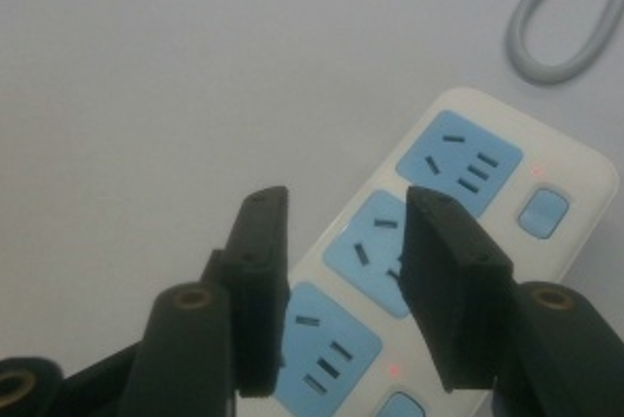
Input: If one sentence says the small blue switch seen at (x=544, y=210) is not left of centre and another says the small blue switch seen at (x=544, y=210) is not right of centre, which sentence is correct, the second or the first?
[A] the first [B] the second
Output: [A]
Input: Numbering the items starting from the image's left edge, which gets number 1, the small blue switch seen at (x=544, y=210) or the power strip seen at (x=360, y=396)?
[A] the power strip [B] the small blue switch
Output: [A]
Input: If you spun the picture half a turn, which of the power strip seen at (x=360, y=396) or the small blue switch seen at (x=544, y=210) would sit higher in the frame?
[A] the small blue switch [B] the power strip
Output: [B]
